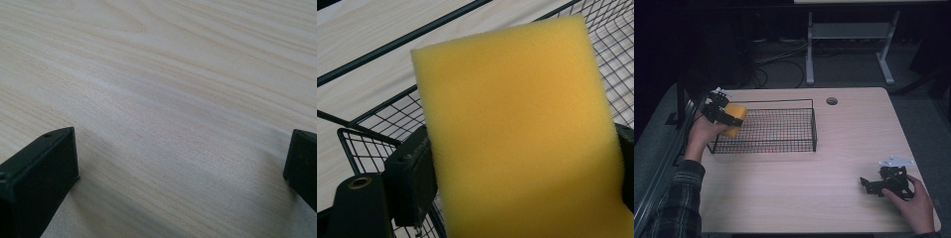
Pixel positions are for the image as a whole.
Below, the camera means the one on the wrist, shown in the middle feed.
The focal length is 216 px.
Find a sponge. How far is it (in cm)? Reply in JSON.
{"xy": [521, 129], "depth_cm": 7.6}
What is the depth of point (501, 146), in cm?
7.6
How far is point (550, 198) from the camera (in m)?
0.076
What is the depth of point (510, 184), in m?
0.075
